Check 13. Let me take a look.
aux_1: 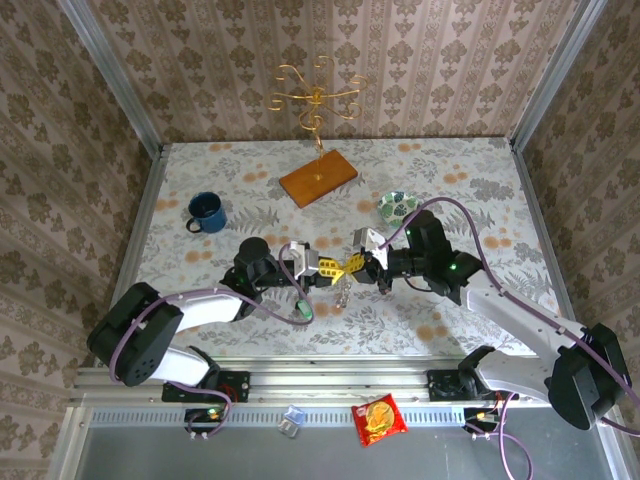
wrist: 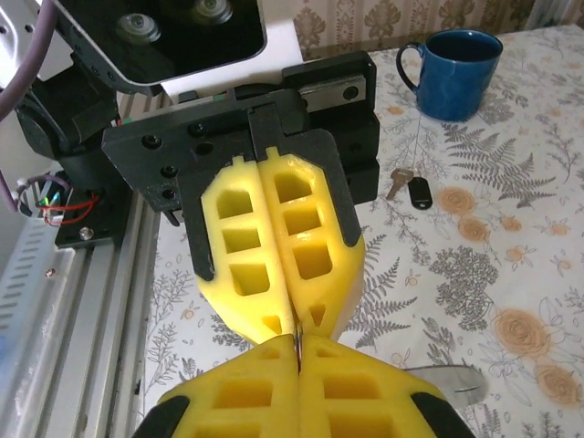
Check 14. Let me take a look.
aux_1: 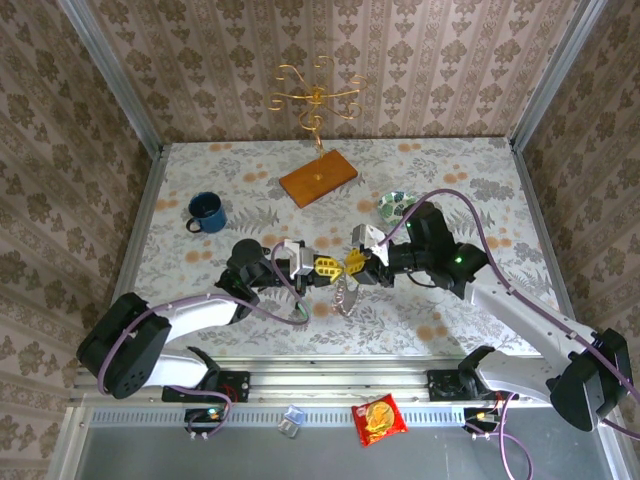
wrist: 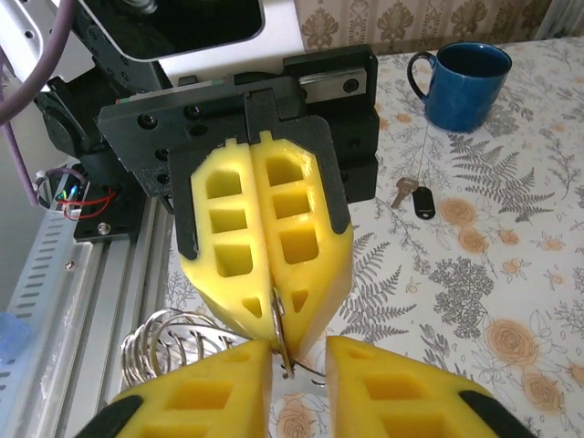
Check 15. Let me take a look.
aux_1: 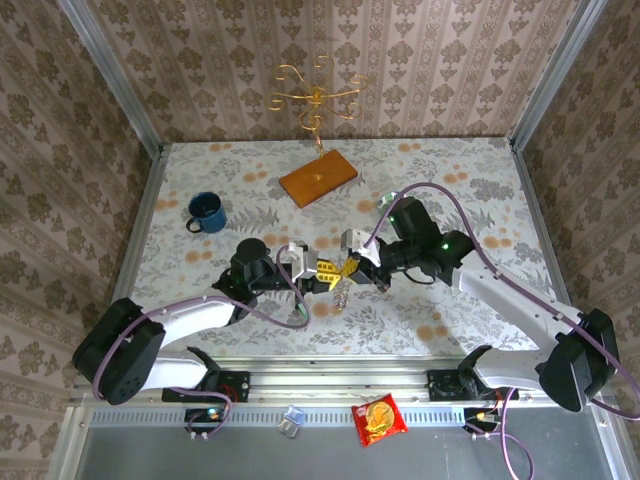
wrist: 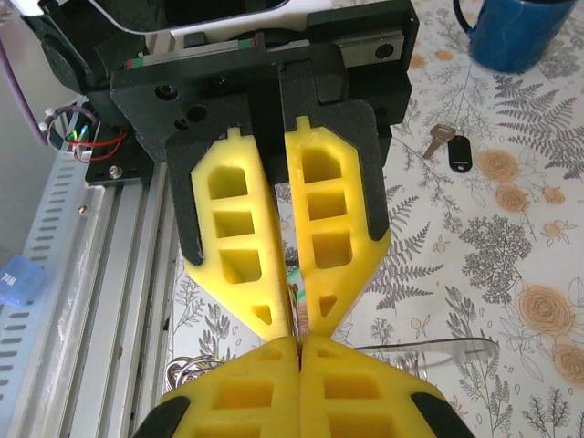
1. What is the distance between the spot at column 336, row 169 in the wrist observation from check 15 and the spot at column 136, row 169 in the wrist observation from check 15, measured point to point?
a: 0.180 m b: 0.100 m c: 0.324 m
c
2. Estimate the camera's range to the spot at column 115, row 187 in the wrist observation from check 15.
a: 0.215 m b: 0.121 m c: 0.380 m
c
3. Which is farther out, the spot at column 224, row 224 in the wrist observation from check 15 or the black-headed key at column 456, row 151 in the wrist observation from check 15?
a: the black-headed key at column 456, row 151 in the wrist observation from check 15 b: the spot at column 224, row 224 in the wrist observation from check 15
a
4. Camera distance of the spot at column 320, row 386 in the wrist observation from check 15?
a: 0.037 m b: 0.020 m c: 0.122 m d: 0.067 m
d
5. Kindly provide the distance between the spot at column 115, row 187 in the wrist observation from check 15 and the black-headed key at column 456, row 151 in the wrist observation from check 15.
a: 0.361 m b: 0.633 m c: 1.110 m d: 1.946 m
a
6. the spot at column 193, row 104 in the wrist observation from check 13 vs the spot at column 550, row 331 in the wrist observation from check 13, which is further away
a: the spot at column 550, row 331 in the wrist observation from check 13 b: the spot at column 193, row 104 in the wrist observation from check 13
a
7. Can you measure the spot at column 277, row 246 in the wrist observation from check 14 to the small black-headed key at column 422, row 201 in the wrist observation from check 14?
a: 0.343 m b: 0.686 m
a
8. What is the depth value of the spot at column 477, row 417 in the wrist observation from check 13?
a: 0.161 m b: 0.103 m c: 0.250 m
c
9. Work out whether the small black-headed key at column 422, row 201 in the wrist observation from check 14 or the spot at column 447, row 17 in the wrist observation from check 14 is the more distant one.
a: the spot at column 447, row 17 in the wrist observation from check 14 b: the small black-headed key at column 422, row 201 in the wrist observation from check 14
a
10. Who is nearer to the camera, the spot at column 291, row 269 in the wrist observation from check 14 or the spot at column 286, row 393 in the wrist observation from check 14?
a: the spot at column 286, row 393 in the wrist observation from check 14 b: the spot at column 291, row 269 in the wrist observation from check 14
b
